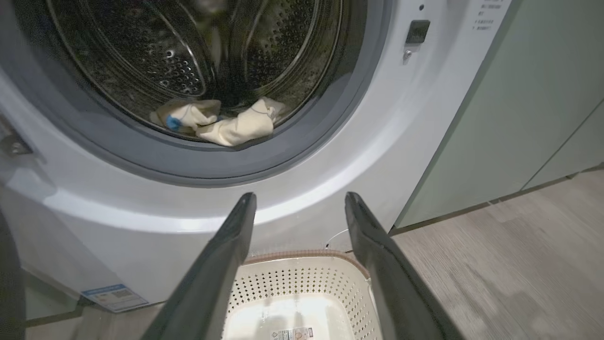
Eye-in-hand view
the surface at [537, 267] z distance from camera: 55 cm.
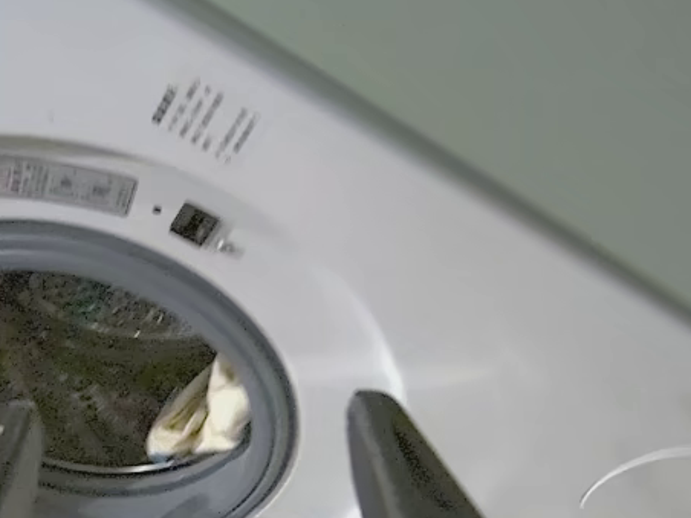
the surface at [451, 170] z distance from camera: 40 cm.
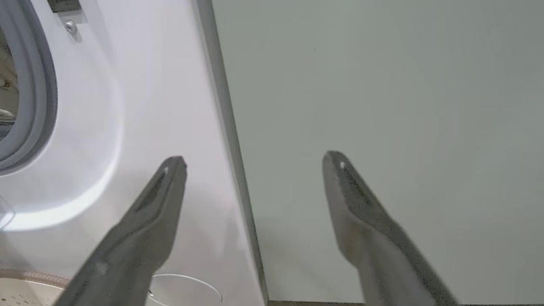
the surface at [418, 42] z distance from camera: 21 cm.
